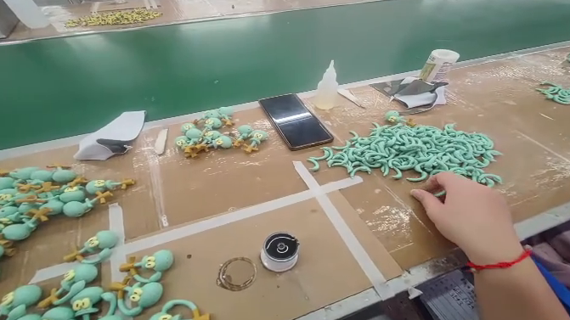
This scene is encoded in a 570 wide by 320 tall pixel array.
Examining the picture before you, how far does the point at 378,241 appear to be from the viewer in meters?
0.322

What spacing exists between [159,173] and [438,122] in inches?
18.69

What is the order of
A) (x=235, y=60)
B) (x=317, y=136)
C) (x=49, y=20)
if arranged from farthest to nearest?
(x=235, y=60), (x=49, y=20), (x=317, y=136)

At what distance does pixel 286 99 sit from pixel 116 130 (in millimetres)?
306

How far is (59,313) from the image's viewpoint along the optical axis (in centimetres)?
25.7

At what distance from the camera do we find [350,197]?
14.22 inches

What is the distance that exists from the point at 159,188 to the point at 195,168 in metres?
0.059

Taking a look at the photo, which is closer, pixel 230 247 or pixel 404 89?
pixel 230 247

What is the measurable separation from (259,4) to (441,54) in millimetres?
815

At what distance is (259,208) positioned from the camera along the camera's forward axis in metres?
0.348

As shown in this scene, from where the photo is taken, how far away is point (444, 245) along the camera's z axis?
0.325 m

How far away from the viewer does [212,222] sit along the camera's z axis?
33.4cm

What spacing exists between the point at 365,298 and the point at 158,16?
1129mm

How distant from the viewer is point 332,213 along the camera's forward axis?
341mm

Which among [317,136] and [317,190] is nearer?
[317,190]

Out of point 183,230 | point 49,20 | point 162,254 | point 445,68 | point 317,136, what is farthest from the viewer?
point 49,20

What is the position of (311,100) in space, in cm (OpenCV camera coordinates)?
(5.0, -15.2, 50.5)

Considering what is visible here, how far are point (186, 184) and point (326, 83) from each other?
309mm

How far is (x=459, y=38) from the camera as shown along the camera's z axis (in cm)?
143.1

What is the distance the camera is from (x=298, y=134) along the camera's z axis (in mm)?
439

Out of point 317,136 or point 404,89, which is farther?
point 404,89

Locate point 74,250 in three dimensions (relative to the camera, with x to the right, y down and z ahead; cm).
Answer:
(-23.5, 13.3, 30.8)

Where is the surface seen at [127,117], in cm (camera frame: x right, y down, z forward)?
(-28.4, -10.3, 47.8)
